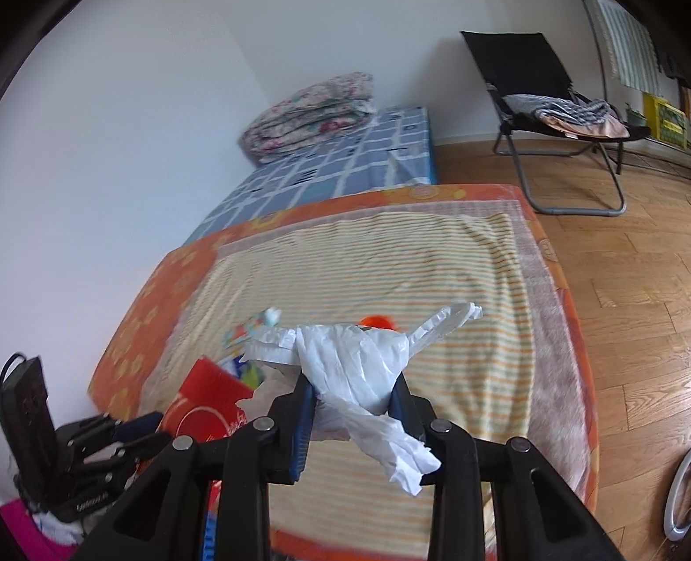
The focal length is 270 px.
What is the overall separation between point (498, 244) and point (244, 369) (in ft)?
1.267

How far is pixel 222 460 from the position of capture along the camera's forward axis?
0.204 feet

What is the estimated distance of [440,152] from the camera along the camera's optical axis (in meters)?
1.452

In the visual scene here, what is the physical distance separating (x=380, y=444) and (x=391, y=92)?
1.822 m

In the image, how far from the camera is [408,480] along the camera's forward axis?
0.060 meters

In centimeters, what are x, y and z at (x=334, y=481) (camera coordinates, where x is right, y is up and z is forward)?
(-1.1, -18.7, 20.4)

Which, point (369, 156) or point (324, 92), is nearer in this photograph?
point (369, 156)

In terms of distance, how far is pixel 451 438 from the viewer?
0.066 meters

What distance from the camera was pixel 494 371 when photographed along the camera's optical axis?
22.5cm

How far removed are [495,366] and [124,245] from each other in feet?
3.723

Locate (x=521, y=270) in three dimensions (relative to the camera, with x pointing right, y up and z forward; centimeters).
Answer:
(22.9, 1.8, 30.2)

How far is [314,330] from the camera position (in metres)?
0.114

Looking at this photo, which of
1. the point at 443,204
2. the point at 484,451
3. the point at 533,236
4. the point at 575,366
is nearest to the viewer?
the point at 484,451

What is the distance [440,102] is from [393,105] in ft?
0.980

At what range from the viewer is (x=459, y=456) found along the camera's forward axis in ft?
0.188

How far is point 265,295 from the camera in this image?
0.430 metres

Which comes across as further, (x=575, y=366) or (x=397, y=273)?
(x=397, y=273)
